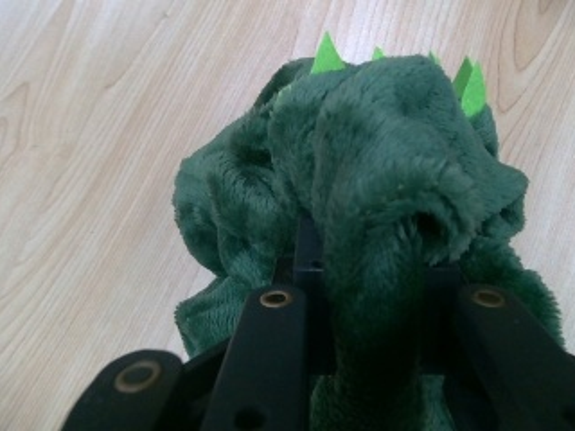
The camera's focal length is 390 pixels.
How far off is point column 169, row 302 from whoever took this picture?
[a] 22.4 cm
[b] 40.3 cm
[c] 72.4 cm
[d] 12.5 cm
a
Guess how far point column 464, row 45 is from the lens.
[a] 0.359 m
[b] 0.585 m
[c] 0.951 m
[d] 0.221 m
d
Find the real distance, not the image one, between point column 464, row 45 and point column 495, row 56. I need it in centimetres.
1.9 cm.
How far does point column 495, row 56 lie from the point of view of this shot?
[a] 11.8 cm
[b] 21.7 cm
b
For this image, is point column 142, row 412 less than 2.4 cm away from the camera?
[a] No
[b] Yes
a
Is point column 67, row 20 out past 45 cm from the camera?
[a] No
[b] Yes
a
